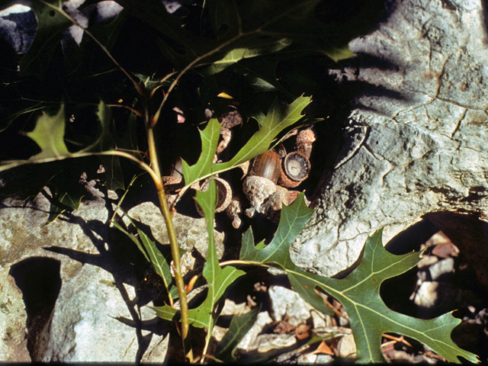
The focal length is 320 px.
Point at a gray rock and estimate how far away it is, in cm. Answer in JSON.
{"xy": [288, 305], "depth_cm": 12.5}
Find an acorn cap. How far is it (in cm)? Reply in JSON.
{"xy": [293, 169], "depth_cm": 12.7}
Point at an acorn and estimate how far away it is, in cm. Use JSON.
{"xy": [261, 181], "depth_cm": 11.8}
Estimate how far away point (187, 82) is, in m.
0.112
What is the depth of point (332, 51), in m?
0.083
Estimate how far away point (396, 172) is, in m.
0.104
